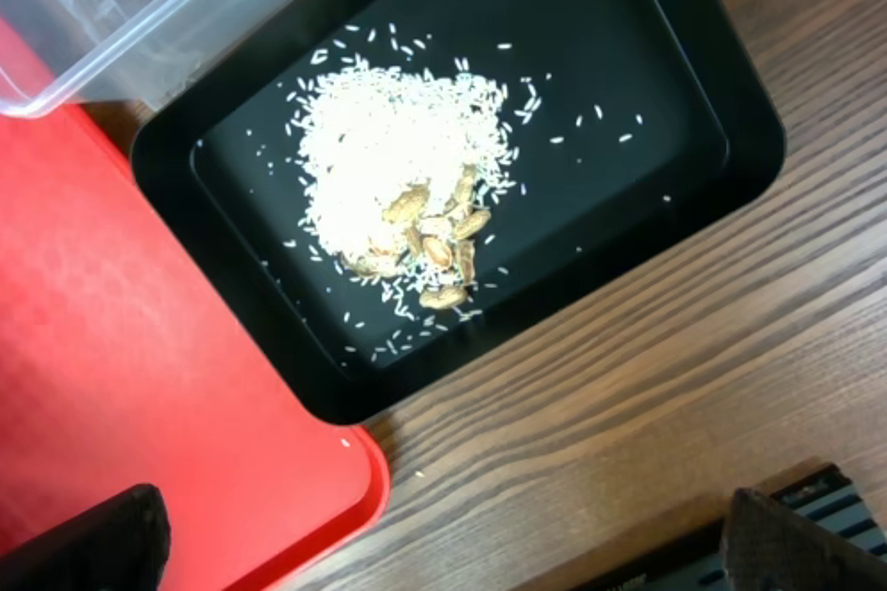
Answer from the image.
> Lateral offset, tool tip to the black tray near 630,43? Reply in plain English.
Roughly 9.0 centimetres right.
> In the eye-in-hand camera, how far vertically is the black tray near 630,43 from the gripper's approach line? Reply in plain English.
That's 6.9 centimetres up, gripper frame.
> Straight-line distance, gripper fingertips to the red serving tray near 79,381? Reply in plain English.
About 36.2 centimetres.
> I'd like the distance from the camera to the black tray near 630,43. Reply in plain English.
It's roughly 28.2 centimetres from the lens.
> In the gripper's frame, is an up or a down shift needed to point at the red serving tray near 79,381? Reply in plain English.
Move down.
